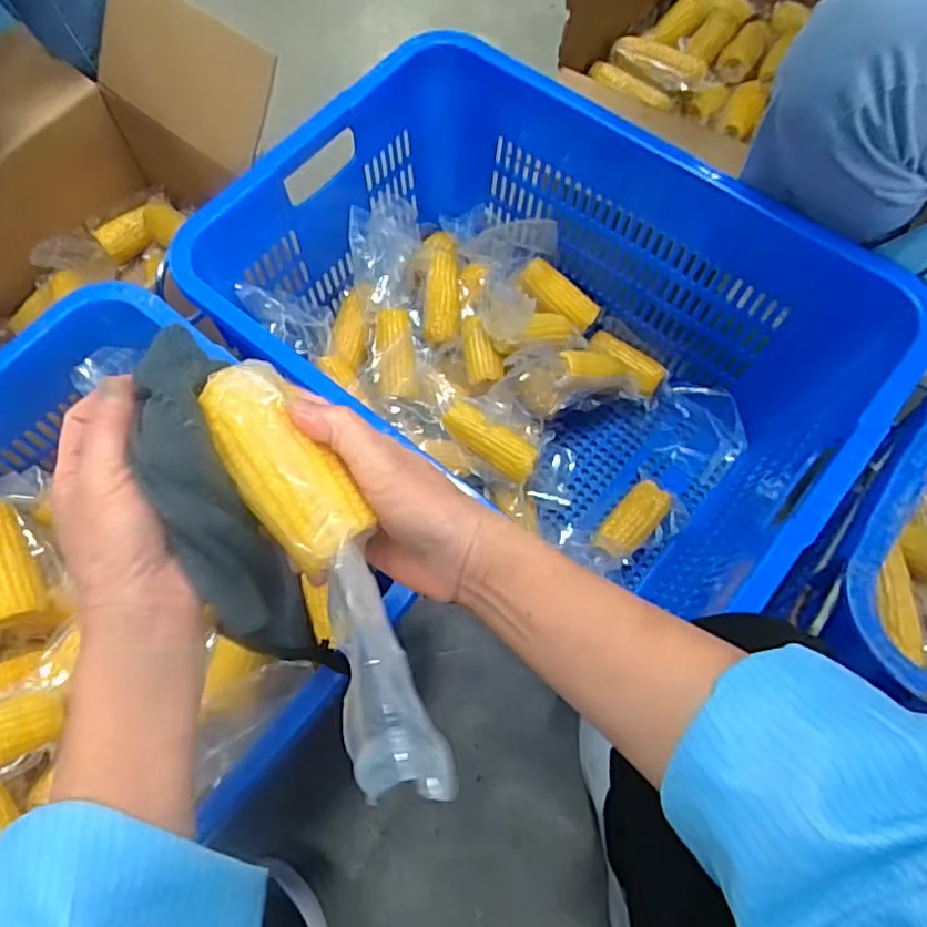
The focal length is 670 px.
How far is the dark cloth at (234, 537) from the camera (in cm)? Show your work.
Endpoints: (163, 329), (306, 662)
True span: about 18.0 cm
Span in the image = sqrt((306 - 163)^2 + (662 - 329)^2) = 362 px
Depth = focal length * true span / span in the image = 670 * 18.0 / 362 = 33.3 cm
